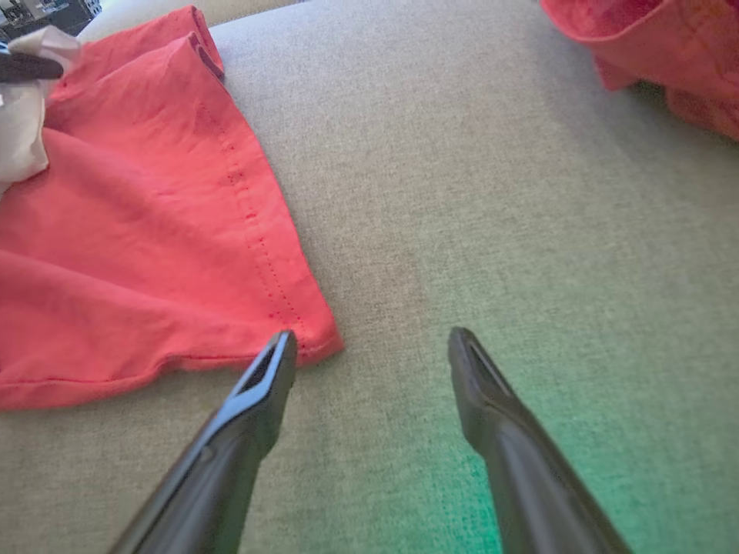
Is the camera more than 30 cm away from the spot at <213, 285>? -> No.
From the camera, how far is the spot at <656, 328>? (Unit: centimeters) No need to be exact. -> About 11 cm.
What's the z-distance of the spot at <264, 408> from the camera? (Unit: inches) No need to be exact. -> About 3 in.
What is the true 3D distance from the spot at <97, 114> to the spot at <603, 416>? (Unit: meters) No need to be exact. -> About 0.27 m.
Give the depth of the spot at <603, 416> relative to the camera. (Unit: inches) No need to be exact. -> About 4 in.
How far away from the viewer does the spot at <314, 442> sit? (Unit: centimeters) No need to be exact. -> About 10 cm.
